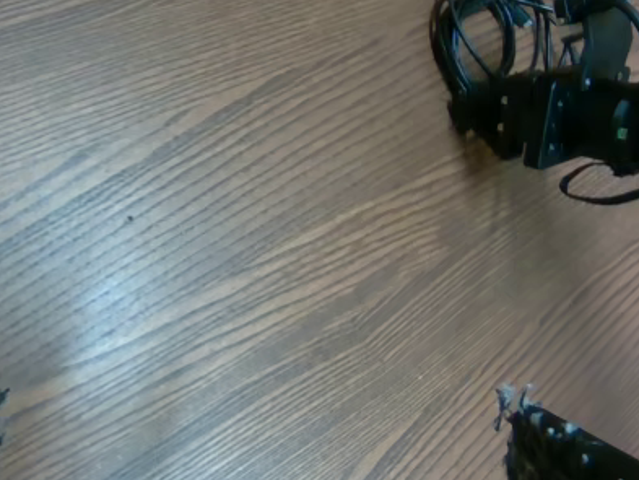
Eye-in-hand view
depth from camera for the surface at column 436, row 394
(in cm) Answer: Roughly 43 cm from the viewpoint.
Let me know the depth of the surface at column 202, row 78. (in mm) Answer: Approximately 383 mm.
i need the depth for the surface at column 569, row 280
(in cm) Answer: It's roughly 52 cm from the lens.
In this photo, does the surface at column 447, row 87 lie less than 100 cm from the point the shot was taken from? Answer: Yes
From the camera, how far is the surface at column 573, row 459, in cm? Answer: About 8 cm from the camera.
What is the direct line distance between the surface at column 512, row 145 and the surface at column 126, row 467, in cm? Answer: Close to 36 cm.
